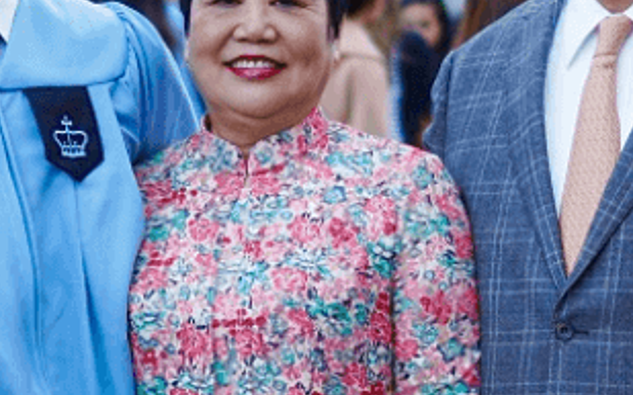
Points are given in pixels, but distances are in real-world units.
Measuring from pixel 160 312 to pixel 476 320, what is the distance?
0.55 meters

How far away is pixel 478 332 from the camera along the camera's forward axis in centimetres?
325

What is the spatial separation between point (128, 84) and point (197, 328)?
23.8 inches

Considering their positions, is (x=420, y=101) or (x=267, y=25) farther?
(x=420, y=101)

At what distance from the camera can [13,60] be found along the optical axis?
3.38 meters

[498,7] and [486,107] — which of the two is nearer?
[486,107]

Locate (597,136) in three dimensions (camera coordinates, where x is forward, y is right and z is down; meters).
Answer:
(3.21, 0.48, -0.11)

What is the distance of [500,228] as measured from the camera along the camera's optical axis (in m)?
3.23

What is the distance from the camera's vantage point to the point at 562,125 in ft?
10.7

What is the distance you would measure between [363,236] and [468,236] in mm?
202

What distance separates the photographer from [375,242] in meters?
3.19

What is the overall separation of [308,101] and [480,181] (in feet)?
1.11

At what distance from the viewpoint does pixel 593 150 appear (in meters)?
3.20

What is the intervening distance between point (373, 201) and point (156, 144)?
0.59m

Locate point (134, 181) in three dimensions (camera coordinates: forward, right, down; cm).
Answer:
(339, -33, -3)

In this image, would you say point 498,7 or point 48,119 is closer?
point 48,119

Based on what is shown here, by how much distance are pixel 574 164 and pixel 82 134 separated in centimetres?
88

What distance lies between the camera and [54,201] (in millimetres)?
3319

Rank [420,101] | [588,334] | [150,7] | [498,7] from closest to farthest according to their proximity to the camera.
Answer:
[588,334], [498,7], [150,7], [420,101]

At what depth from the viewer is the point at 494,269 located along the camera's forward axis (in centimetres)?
322

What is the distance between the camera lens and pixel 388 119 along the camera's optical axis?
7.91 meters

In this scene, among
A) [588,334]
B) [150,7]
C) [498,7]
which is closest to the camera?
[588,334]

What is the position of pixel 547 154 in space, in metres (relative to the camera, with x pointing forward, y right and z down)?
(3.24, 0.40, -0.08)
